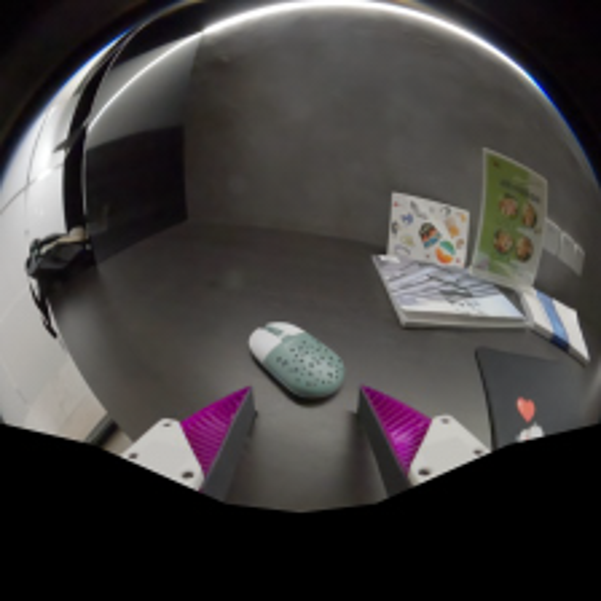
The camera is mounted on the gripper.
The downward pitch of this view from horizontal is 32 degrees.
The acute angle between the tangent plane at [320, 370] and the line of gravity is 73 degrees.
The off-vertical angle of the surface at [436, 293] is 90 degrees.
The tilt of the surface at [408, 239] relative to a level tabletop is 74 degrees.
